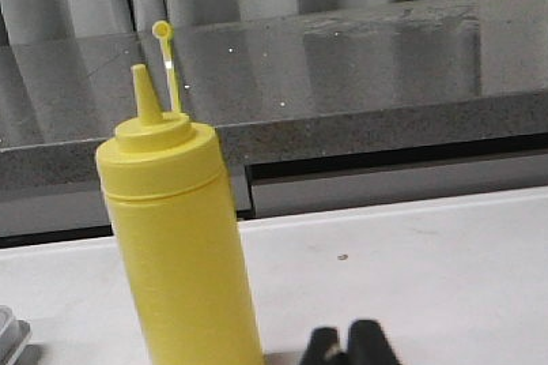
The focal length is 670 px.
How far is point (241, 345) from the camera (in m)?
0.370
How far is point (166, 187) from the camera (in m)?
0.317
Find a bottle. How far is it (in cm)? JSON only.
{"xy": [185, 275], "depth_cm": 33.6}
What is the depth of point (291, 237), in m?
0.585
